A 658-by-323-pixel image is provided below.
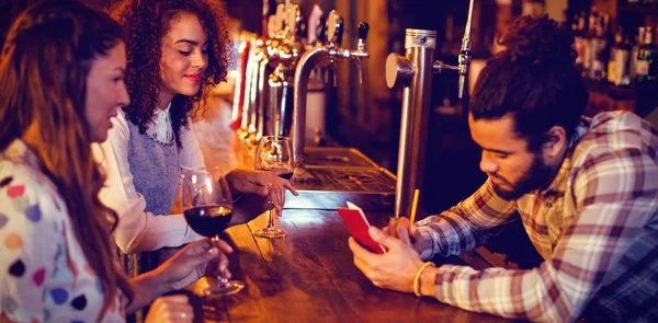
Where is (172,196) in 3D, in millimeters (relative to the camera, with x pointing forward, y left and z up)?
(2455, 523, -118)

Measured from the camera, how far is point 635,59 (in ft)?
14.0

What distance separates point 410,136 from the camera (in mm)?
2195

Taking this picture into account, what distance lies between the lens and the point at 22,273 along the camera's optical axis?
47.4 inches

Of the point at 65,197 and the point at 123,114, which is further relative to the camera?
the point at 123,114

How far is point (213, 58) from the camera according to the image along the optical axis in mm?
2627

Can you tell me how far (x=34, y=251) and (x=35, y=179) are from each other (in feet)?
0.41

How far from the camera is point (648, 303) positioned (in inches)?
65.4

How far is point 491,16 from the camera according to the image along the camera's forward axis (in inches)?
285

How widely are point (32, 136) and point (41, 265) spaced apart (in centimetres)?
23

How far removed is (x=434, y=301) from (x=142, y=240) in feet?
2.76

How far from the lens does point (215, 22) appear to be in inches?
100

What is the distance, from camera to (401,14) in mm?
7848

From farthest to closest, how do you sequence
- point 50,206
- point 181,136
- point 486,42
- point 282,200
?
point 486,42
point 181,136
point 282,200
point 50,206

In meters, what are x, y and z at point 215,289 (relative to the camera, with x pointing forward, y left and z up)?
(1.55, 0.24, -0.27)

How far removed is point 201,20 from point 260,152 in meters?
0.64

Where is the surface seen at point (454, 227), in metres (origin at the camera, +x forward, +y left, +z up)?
(1.96, -0.34, -0.18)

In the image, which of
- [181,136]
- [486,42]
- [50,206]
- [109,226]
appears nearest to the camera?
[50,206]

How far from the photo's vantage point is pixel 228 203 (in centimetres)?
159

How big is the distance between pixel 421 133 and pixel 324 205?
0.44m

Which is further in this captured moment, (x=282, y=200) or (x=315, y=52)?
(x=315, y=52)

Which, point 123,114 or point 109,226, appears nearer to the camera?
point 109,226

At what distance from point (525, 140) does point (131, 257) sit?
4.31 ft
